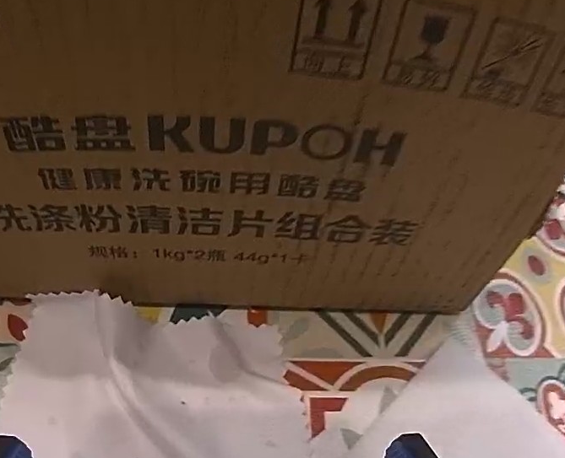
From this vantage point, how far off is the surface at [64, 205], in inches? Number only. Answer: 5.7
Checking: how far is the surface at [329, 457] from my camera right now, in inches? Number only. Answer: 6.7
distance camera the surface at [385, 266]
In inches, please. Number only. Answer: 7.1
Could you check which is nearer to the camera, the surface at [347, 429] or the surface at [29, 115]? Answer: surface at [29, 115]
